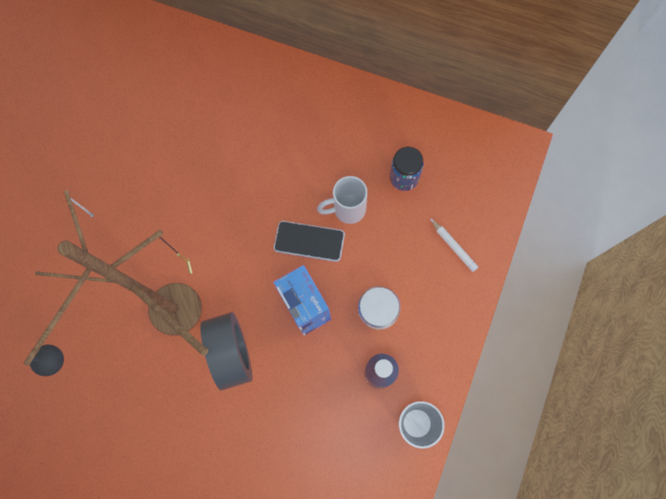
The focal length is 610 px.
Which is closer to the camera if you compare the surface at (451, 94) and the box @ (303, 299)? -> The box @ (303, 299)
Say how far the surface at (255, 338) is from the bottle @ (381, 371). No need to be exact. -> 31 cm
What is the true 3D distance from the ball @ (47, 361) to the box @ (303, 299)? No need to be exact. -> 45 cm
Please report the distance between the lens and the ball @ (47, 361). No need to be exact. -> 81 cm
i need the depth for the bottle @ (381, 371)
No need to be exact. -> 105 cm
Please estimate how far the surface at (451, 94) lies from the marker @ (454, 246). No need to be exact. -> 47 cm
